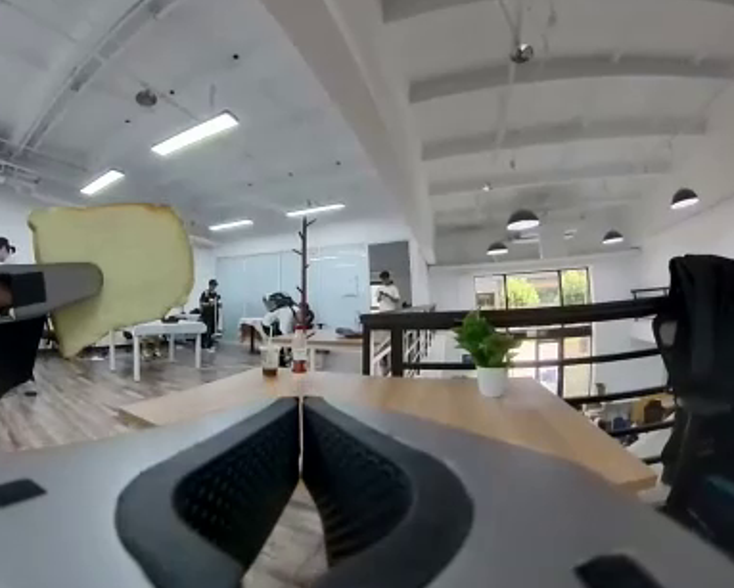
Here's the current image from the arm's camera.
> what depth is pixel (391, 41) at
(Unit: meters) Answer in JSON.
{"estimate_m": 2.51}
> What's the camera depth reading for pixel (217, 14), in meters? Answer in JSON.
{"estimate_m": 1.70}
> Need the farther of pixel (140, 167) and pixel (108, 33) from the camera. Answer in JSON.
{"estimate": "pixel (140, 167)"}
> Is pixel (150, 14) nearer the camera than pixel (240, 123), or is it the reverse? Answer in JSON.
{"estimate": "pixel (150, 14)"}
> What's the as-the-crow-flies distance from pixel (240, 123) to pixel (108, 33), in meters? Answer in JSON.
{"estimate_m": 2.31}
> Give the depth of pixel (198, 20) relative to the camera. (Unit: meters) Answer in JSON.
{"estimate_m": 1.69}
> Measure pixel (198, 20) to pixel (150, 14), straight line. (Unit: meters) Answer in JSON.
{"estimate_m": 0.48}
